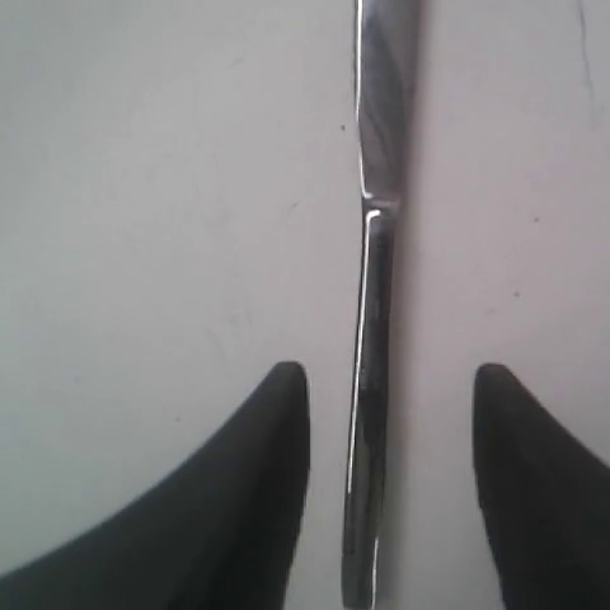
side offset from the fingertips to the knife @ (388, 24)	0.3cm to the right.
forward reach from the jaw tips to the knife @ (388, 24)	9.8cm.
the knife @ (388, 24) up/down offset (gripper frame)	7.7cm up.
